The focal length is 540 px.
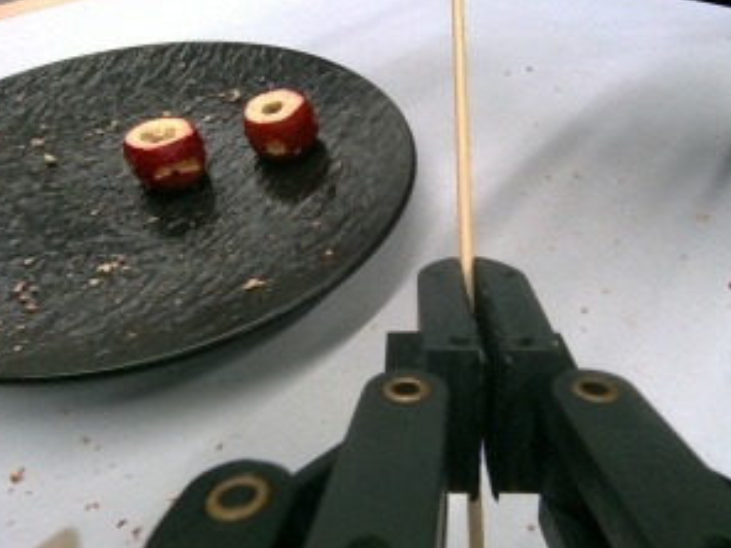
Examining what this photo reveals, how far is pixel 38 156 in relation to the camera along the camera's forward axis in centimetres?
23.7

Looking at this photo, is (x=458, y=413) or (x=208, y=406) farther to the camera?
(x=208, y=406)

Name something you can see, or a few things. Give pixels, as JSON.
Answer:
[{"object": "skewer", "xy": [458, 127]}]

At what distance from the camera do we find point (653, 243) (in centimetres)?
20.5

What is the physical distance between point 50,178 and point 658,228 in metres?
0.249

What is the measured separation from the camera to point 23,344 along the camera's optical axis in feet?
0.515

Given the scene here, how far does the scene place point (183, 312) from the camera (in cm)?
16.6

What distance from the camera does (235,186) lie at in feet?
0.734

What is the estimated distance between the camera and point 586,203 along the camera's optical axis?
0.732ft

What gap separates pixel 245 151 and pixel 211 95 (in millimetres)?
52

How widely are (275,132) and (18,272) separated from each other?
102 mm

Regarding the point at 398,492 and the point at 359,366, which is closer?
the point at 398,492

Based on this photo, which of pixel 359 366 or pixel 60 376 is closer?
pixel 60 376

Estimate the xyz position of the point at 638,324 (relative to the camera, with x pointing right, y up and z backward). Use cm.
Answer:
(9.4, -1.7, -17.7)

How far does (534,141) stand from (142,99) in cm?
19.1

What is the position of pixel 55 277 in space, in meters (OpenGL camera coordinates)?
(-0.102, -0.001, -0.186)

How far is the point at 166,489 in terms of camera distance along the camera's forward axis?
0.146 meters

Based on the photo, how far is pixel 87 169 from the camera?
0.764 ft
